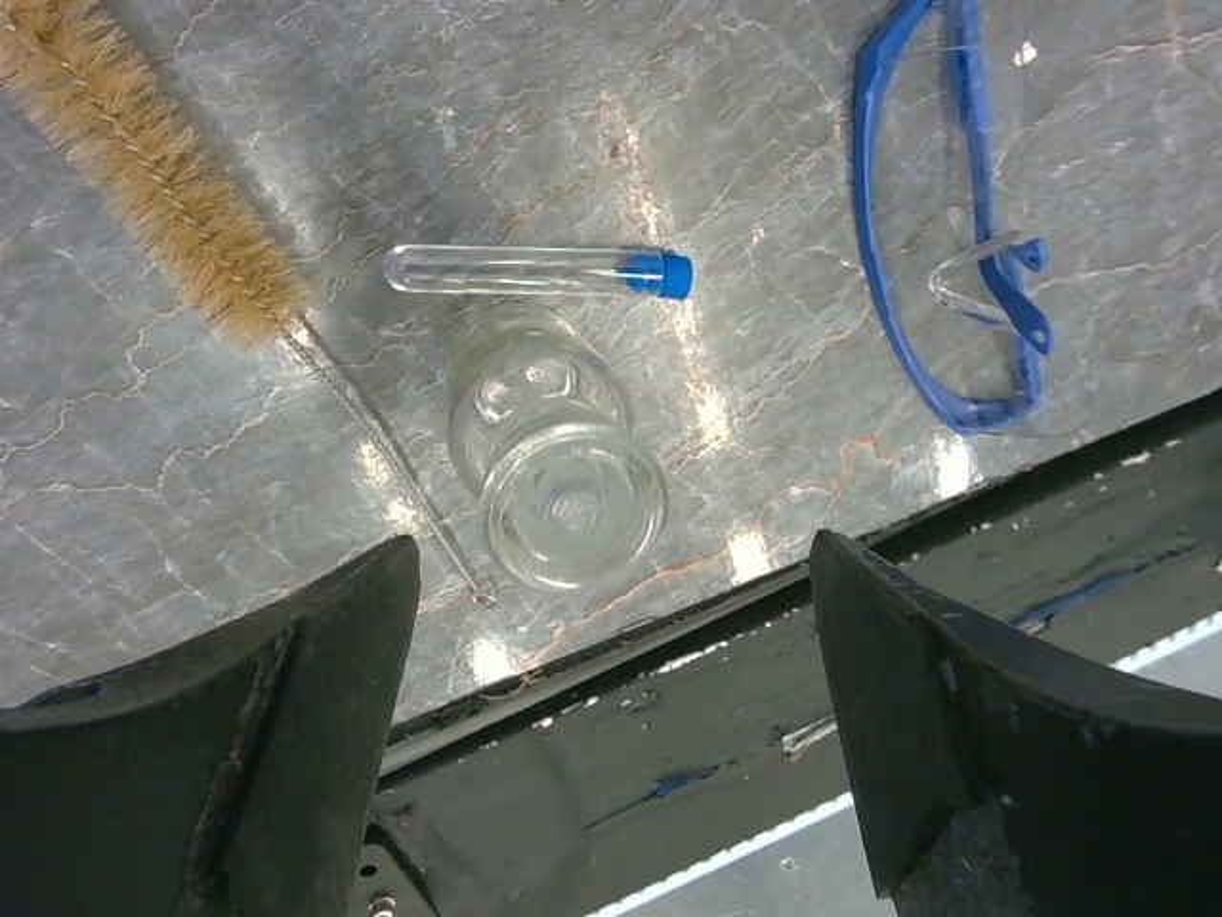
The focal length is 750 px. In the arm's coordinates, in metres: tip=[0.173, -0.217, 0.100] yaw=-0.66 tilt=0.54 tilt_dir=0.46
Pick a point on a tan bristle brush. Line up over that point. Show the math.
Tan bristle brush: pixel (73, 71)
Going straight down, the gripper lands at: (571, 473)
Error right in the picture ≈ -0.097 m
Error up in the picture ≈ 0.091 m
Picture right, in the arm's axes = (cos(yaw), sin(yaw)) = (cos(-0.66), sin(-0.66)) = (0.790, -0.613)
Picture up, in the arm's axes = (-sin(yaw), cos(yaw)) = (0.613, 0.790)
Move = error right × picture right + error up × picture up = -0.097 × (0.790, -0.613) + 0.091 × (0.613, 0.790) = (-0.021, 0.131) m
New position = tip + move = (0.173, -0.217) + (-0.021, 0.131) = (0.152, -0.086) m
Distance to move = √((-0.021)² + 0.131²) = 0.133 m
Lined up to begin with (within 0.02 m)? 0.133 ≥ 0.02, so no
